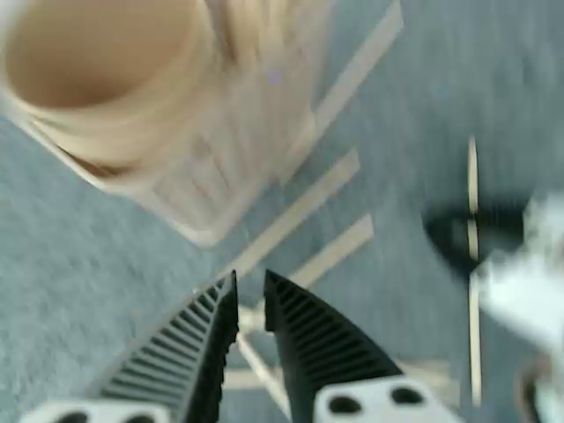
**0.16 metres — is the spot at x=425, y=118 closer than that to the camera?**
no

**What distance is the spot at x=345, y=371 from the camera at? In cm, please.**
about 8.4 centimetres

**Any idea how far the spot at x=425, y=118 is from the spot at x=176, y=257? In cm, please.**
about 19.2 centimetres

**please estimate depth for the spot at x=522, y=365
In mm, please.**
about 267 millimetres

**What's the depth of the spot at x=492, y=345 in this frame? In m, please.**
about 0.269 metres

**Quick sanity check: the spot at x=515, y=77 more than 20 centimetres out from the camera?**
yes

